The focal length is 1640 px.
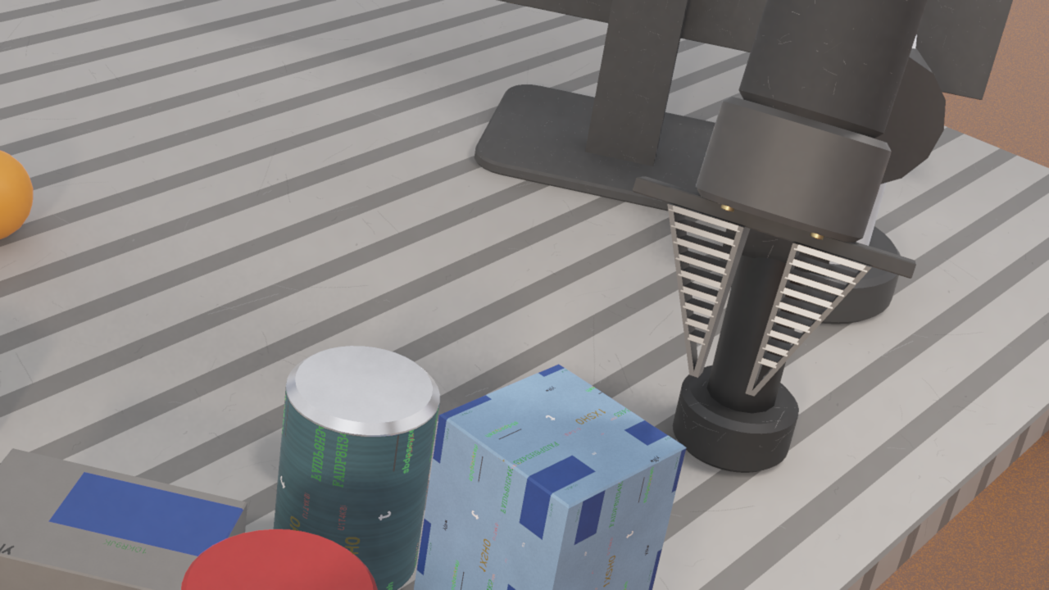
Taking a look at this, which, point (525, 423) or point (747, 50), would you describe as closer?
point (525, 423)

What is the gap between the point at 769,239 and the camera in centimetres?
89.1

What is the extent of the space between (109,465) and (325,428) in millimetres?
181

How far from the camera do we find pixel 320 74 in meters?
1.375

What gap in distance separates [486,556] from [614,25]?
2.273ft

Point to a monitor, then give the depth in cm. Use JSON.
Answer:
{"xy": [640, 84], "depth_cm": 125.8}

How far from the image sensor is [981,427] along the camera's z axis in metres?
1.042

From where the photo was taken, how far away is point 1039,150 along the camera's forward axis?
398.5 centimetres

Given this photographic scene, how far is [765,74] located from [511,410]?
159 millimetres

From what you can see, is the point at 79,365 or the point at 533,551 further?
the point at 79,365

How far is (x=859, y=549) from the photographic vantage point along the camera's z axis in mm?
912

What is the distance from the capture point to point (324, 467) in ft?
2.519

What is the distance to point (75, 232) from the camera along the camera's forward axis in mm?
1088

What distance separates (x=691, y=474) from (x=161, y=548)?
34.9 centimetres

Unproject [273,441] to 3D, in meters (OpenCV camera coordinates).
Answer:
(-0.141, 0.082, 0.920)

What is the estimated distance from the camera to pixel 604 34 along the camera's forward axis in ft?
5.102

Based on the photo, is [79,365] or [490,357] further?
[490,357]

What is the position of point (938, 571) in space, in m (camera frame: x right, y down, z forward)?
(0.625, 0.417, 2.469)
